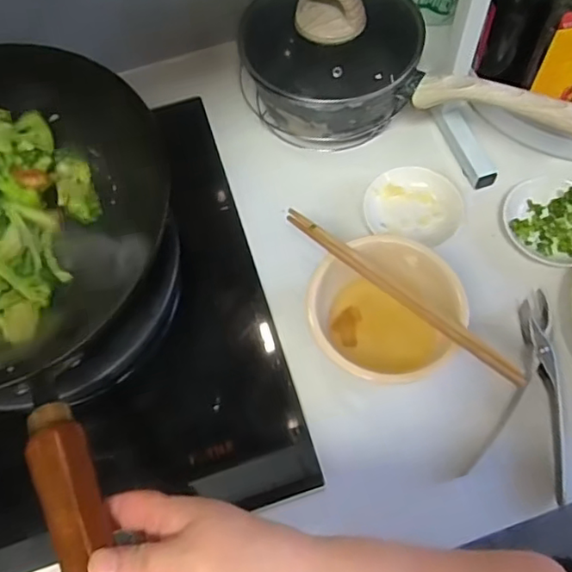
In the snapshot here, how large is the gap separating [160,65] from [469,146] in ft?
1.21

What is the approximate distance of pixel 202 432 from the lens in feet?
1.72

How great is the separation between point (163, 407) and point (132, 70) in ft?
1.27

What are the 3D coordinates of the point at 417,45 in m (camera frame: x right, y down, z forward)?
(0.132, -0.242, 0.562)

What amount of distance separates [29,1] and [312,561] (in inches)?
24.14

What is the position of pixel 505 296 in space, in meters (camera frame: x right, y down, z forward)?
(0.208, 0.009, 0.557)

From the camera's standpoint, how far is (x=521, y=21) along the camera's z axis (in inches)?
21.54

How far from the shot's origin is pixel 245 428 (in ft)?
1.70

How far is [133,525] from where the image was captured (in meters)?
0.35

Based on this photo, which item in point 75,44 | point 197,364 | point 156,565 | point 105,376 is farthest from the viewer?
point 75,44

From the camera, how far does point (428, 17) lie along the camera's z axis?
26.60 inches

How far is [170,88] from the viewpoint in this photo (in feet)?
2.20

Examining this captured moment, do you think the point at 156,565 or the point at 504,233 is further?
the point at 504,233

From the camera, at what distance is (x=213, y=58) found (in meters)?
0.67

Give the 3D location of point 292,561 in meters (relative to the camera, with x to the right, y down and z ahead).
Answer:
(0.003, 0.135, 0.303)

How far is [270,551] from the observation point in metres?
0.30

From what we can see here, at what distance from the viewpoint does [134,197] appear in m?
0.52

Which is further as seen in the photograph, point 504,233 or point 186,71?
point 186,71

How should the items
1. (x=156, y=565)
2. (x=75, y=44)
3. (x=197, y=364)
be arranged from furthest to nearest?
(x=75, y=44) → (x=197, y=364) → (x=156, y=565)

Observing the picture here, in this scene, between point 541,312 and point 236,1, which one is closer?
point 541,312

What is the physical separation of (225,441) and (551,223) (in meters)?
0.38

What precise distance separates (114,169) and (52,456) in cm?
26.6

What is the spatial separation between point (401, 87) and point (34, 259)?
0.38 meters
